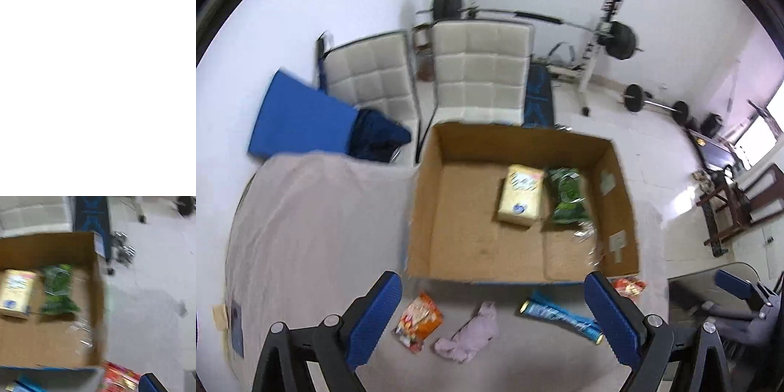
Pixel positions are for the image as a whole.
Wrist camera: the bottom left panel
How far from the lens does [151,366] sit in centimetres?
33.2

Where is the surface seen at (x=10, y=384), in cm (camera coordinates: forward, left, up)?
(28.6, 15.8, -16.8)

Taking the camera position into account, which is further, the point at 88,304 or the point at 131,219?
the point at 131,219

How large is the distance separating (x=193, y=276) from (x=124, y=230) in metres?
0.690

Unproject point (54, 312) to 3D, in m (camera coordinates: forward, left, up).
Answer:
(0.328, 0.078, -0.033)

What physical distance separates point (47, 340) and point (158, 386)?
0.922ft

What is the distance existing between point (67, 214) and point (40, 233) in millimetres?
642

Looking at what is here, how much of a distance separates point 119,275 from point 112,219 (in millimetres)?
631

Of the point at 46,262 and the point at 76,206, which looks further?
the point at 76,206

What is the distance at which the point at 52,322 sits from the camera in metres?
0.352

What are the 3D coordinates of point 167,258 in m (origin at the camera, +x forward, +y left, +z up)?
(1.435, -0.577, 0.297)

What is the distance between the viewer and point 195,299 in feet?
4.176

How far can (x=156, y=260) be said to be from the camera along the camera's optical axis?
4.617ft

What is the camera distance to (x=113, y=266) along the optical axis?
133.1cm

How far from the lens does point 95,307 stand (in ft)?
1.135

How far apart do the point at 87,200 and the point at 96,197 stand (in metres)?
0.090

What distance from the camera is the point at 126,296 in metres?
0.401

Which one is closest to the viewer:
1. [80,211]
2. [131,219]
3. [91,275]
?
[91,275]

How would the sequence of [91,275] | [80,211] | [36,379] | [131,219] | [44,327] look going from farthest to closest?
1. [131,219]
2. [80,211]
3. [91,275]
4. [44,327]
5. [36,379]

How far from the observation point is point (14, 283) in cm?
33.9

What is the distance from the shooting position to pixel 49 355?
1.051 ft

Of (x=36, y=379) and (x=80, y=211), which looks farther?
(x=80, y=211)

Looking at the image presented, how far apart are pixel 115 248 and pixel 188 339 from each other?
82.1 centimetres
